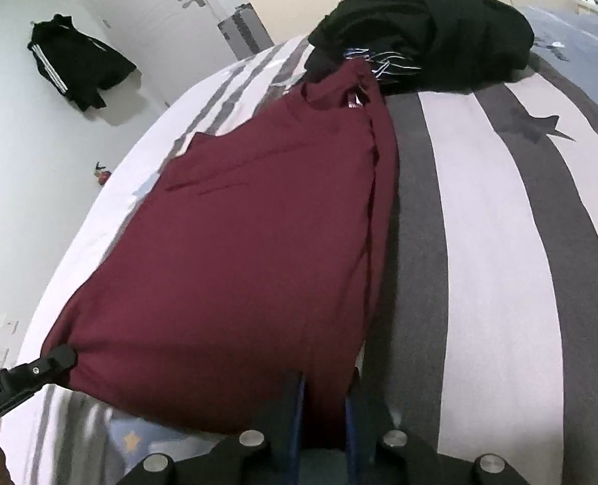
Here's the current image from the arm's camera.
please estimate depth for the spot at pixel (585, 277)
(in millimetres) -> About 114 mm.
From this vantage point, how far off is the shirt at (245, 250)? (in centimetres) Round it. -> About 20 cm.
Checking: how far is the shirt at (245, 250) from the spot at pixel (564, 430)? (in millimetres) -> About 204 mm.
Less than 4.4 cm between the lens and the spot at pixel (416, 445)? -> No.
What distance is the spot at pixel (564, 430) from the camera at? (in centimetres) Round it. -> About 8 cm.
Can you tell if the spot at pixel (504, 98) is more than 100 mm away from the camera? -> Yes.
